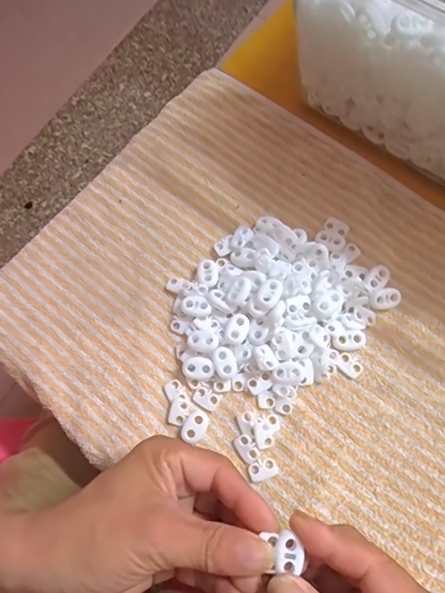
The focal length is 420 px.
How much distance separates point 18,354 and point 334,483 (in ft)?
0.794

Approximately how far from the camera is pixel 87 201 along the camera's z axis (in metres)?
0.343

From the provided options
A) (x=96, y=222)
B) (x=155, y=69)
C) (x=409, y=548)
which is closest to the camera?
(x=409, y=548)

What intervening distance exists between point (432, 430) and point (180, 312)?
19.1 centimetres

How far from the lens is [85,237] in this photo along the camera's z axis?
335 millimetres

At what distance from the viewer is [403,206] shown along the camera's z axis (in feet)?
1.080

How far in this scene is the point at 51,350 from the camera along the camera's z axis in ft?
1.017

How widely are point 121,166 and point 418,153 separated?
0.768 ft

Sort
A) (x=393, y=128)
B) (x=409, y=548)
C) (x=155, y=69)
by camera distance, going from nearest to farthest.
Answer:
(x=409, y=548), (x=393, y=128), (x=155, y=69)

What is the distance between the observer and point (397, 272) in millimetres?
310

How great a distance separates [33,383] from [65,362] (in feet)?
0.088

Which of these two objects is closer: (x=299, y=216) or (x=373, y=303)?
(x=373, y=303)

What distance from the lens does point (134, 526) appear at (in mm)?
204

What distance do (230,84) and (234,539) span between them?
1.119 ft

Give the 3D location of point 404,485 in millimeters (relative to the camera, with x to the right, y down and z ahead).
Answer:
(119, 123, 270)

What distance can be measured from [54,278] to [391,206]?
0.272 meters

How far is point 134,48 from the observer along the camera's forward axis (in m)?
1.044

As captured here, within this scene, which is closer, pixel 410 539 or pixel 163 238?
pixel 410 539

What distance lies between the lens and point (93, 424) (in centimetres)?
29.3

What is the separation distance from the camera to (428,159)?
0.307m

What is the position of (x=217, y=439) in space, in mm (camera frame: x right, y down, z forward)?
(-3, 98, 286)

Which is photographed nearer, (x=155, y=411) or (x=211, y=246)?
(x=155, y=411)

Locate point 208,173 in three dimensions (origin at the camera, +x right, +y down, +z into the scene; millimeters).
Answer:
(-12, -104, 349)
